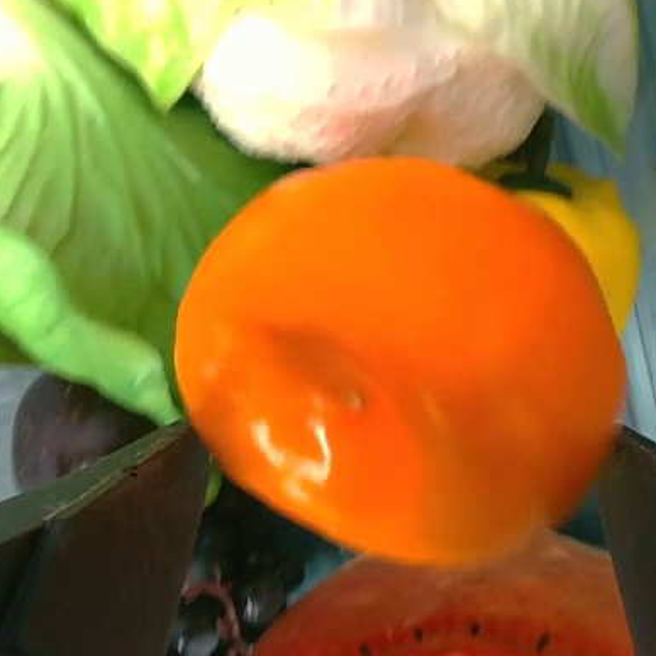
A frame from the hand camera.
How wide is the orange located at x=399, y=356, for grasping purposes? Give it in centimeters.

8 centimeters or so.

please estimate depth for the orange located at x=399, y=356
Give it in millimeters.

About 110 millimeters.

